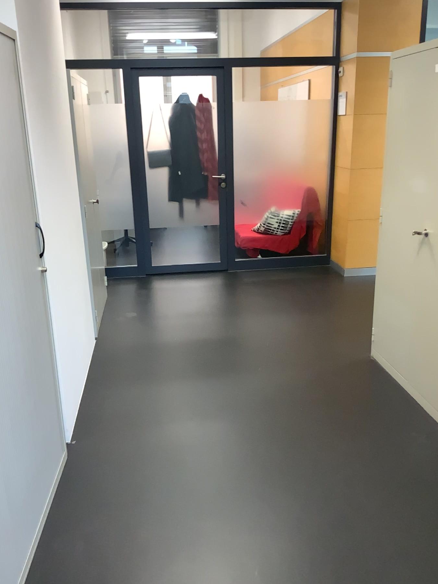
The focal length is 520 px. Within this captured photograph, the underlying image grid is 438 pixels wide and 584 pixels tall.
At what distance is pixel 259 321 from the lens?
4161 mm

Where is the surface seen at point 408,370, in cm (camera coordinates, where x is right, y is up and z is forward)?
(108, -45, 298)

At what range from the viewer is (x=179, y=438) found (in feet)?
8.72

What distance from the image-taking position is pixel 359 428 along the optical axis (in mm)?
2682

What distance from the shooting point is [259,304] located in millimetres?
4533

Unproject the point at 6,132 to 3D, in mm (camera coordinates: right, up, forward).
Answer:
(-730, 549, 1760)

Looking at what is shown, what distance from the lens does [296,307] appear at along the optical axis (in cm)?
445

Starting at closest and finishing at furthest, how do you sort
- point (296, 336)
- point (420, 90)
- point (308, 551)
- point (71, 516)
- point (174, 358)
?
point (308, 551) → point (71, 516) → point (420, 90) → point (174, 358) → point (296, 336)

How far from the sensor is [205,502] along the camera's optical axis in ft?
7.23

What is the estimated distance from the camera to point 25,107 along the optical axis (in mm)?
2091

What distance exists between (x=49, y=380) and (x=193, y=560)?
92 centimetres

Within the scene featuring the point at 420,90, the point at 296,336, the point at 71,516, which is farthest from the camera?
the point at 296,336

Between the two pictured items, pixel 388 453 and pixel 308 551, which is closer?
pixel 308 551

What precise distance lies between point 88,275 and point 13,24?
2.03 m

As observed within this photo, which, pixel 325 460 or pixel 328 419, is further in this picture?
pixel 328 419

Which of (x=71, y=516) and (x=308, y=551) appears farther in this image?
(x=71, y=516)

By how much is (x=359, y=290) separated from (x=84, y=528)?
3.40 meters

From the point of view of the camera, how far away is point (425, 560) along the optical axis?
1892 millimetres

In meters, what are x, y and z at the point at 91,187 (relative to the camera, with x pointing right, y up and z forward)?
(-0.99, 0.81, 4.02)

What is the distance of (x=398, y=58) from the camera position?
270 cm

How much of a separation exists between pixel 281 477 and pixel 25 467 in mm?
1094

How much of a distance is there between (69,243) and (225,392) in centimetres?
128

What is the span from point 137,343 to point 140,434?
118 centimetres
